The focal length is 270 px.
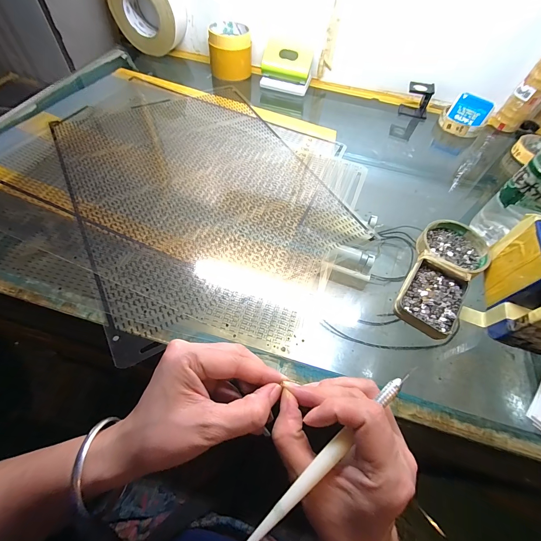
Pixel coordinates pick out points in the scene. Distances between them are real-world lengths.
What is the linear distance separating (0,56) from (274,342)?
1330 millimetres

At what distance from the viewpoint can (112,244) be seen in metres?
0.335

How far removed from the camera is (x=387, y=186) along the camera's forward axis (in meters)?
0.717

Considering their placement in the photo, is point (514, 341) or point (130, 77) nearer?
point (514, 341)

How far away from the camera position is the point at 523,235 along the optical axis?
307 mm

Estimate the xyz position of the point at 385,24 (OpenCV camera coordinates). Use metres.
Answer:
(0.287, -0.614, 0.681)

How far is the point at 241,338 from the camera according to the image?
28.3cm

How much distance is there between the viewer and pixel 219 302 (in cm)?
30.2

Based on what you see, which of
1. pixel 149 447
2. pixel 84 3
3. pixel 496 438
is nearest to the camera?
pixel 149 447

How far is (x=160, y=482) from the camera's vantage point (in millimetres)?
369

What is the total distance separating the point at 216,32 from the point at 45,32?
717mm

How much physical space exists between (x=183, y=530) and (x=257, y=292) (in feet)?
0.935

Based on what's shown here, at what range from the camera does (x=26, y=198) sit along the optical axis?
1.199 ft

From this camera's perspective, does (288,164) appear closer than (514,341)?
No

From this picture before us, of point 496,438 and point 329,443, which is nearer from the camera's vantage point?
point 329,443

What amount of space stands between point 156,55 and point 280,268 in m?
0.620

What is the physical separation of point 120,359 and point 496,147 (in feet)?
2.693

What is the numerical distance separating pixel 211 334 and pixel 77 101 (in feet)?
1.753

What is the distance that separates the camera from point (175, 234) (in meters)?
0.350

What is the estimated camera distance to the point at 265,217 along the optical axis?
0.378 meters

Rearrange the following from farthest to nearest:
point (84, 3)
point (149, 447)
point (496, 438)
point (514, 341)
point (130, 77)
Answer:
point (84, 3) > point (130, 77) > point (514, 341) > point (496, 438) > point (149, 447)

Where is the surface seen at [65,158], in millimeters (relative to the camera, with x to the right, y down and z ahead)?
(-311, -170, 414)

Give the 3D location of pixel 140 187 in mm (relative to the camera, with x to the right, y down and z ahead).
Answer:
(-186, -119, 392)
